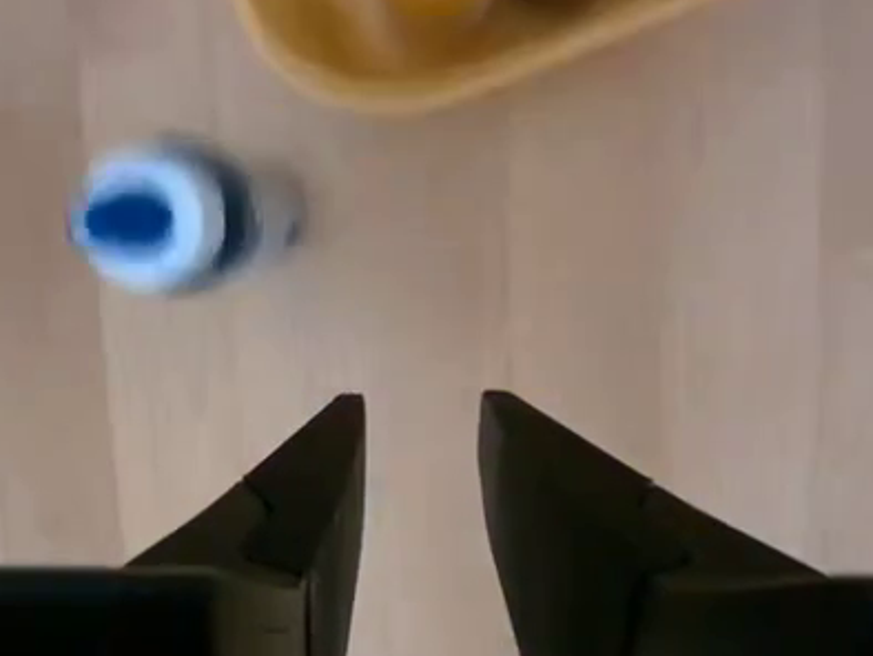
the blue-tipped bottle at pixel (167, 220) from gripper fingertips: 3 inches
